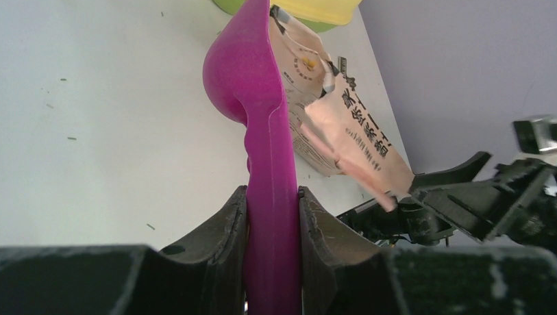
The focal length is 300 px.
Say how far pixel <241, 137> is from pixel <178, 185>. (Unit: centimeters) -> Approximately 13.3cm.
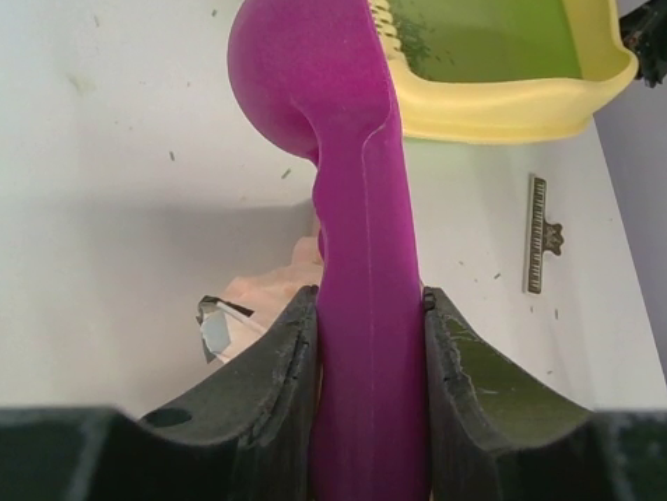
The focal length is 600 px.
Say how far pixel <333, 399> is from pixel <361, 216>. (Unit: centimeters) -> Approximately 4.2cm.
